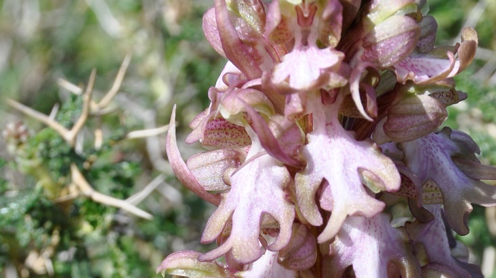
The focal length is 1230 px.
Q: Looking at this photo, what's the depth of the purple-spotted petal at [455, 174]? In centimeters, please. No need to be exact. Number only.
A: 21
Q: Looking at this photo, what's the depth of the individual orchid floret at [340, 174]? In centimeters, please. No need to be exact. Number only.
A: 19
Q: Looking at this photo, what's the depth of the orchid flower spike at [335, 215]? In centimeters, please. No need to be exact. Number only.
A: 19
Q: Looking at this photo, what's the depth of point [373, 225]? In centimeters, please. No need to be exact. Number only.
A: 20
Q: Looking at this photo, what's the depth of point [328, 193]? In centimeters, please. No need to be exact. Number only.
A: 20
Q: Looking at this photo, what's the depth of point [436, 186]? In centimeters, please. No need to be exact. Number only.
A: 21
